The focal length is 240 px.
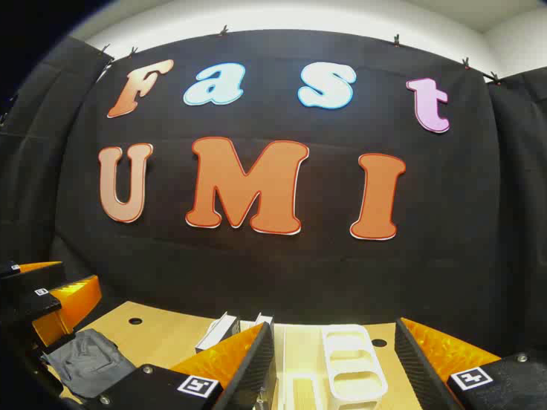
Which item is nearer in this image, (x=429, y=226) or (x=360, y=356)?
(x=360, y=356)

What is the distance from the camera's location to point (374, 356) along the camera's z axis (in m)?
0.357

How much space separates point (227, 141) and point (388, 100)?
573mm

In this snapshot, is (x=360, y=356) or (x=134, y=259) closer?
(x=360, y=356)

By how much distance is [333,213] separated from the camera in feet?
2.351

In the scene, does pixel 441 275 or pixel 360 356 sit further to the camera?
pixel 441 275

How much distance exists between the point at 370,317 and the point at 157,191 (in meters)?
0.920

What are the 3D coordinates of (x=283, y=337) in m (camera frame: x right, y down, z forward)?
(0.009, 0.356, 0.489)

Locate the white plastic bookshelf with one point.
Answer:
(353, 376)

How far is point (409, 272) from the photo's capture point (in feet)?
2.302

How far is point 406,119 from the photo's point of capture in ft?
2.275

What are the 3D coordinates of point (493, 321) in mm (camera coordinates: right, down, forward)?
(952, 586, 584)

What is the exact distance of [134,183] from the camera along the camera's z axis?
0.766 m

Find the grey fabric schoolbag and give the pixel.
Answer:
(88, 362)

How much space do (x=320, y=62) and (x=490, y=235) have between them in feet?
3.384

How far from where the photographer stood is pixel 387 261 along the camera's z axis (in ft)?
2.322

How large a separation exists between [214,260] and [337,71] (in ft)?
2.815

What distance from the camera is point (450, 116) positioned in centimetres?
68.0

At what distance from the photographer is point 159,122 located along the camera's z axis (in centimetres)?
76.1
